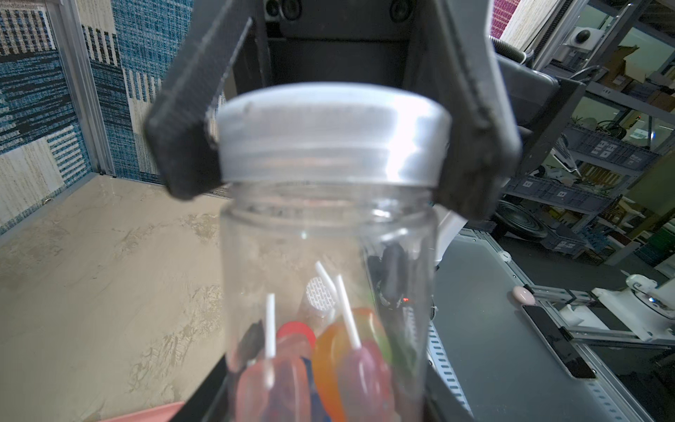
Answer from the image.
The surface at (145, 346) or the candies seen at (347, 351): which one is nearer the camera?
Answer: the candies seen at (347, 351)
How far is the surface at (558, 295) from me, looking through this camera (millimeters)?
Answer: 696 millimeters
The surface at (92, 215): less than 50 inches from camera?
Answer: yep
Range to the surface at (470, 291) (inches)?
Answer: 25.1 inches
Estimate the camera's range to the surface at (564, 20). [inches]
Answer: 19.2 inches
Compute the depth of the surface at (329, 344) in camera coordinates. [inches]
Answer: 2.0 inches
